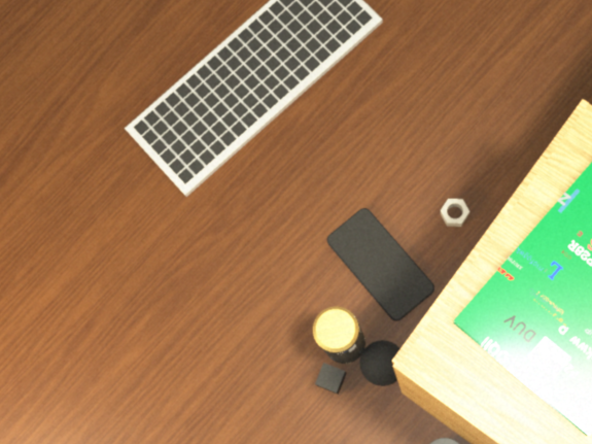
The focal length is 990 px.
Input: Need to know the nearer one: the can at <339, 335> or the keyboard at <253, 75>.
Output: the can
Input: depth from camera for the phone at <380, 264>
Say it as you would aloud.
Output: four feet
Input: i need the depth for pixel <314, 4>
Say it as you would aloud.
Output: four feet
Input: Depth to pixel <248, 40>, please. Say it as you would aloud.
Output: four feet
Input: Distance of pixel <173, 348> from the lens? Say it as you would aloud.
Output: four feet
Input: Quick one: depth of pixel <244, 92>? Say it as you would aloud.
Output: four feet
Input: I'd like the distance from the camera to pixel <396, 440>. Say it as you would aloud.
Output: four feet
